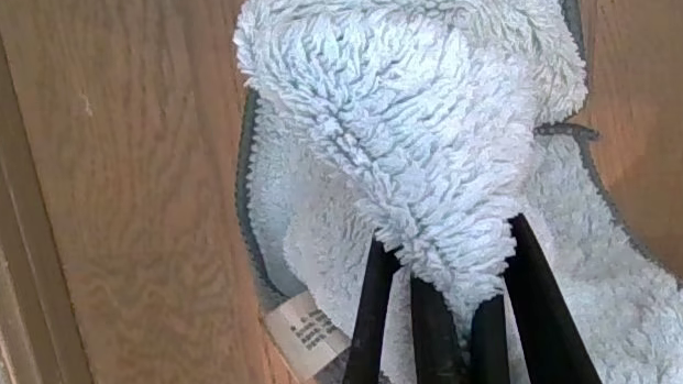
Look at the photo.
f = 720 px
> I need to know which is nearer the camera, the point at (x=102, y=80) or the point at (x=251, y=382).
the point at (x=102, y=80)
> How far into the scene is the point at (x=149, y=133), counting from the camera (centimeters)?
about 50.0 centimetres
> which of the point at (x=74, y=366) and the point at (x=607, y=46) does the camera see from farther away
the point at (x=74, y=366)
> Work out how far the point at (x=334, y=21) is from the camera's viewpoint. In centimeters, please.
about 10.9 centimetres
